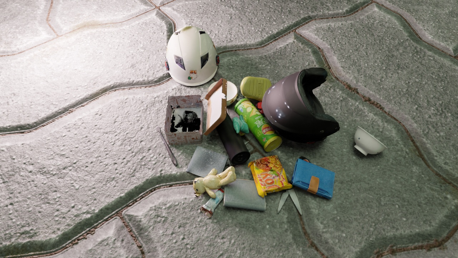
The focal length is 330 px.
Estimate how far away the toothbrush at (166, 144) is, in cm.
116.5
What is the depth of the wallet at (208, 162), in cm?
109.8
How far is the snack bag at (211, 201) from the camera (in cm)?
102.7
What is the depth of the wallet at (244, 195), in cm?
103.2
